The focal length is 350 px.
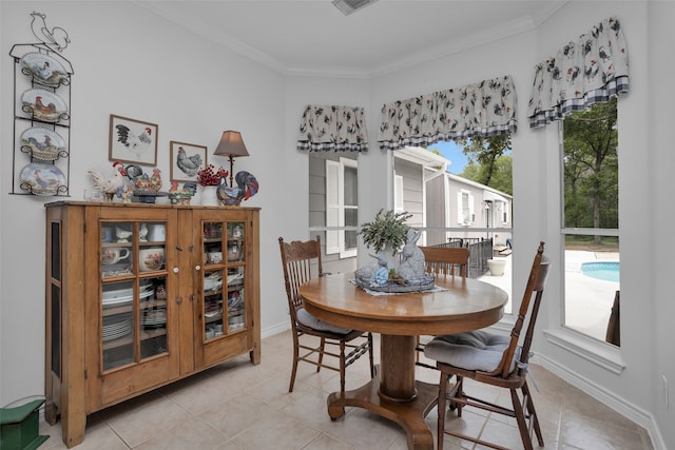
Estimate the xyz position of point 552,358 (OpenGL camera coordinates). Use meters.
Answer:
(1.72, -1.07, -2.80)

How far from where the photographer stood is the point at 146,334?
2.24 meters

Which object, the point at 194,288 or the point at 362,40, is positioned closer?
the point at 194,288

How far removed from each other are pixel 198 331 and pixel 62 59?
1.98 meters

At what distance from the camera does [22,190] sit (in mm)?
2062

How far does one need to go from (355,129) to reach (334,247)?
137 cm

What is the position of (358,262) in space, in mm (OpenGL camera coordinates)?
(238, -440, -4059)

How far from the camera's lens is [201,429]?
203 cm

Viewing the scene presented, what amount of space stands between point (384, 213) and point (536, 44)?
2042 millimetres

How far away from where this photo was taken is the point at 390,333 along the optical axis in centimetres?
153

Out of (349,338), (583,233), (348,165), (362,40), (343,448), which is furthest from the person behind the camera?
(348,165)

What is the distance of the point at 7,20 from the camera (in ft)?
6.68

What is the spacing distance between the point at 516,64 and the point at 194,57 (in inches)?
110

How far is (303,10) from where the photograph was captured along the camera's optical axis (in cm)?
284

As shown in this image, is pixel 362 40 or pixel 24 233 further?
pixel 362 40

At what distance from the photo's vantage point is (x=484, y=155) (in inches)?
134

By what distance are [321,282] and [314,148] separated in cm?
200

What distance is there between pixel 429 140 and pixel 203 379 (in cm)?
292

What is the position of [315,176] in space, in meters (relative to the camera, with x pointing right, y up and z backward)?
(-0.25, 0.56, -4.06)

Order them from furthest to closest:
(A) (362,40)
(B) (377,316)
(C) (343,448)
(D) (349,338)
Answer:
(A) (362,40) → (D) (349,338) → (C) (343,448) → (B) (377,316)

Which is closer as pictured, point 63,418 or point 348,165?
point 63,418

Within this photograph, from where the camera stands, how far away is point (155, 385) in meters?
2.25

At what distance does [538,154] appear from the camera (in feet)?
9.66
